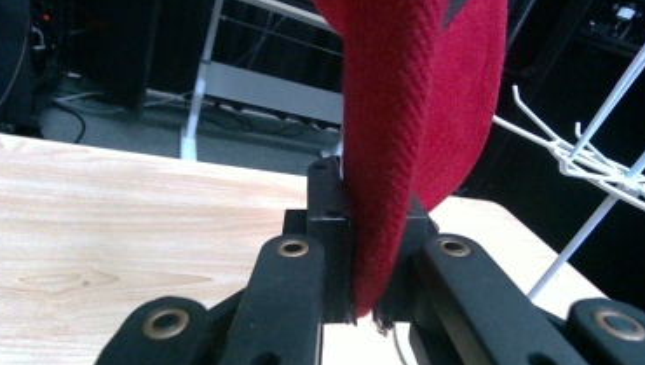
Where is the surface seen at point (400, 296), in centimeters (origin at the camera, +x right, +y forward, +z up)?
(1.7, 8.5, -2.5)

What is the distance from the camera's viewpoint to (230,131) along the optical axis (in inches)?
77.00

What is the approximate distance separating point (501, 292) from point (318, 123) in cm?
230.1

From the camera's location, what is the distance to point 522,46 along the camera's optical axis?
1.502 metres

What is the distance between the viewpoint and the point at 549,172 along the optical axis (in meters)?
1.377

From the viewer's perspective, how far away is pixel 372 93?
0.070 meters

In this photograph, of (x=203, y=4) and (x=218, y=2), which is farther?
(x=203, y=4)

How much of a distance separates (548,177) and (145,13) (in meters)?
1.564

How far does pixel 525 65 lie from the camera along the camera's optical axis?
1487 mm

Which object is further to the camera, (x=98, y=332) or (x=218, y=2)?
(x=218, y=2)

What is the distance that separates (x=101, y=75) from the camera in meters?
1.581

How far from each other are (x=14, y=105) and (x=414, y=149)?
58.34 inches

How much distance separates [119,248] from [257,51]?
165.3 centimetres

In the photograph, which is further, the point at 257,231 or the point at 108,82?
the point at 108,82

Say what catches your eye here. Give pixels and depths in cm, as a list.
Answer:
- red cap [408, 114]: 6.7 cm
- rack [609, 166]: 25.9 cm

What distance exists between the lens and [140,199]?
0.371 meters

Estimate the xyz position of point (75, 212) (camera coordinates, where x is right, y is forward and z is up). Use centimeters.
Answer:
(-21.7, 32.7, -2.6)

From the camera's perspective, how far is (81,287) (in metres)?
0.269
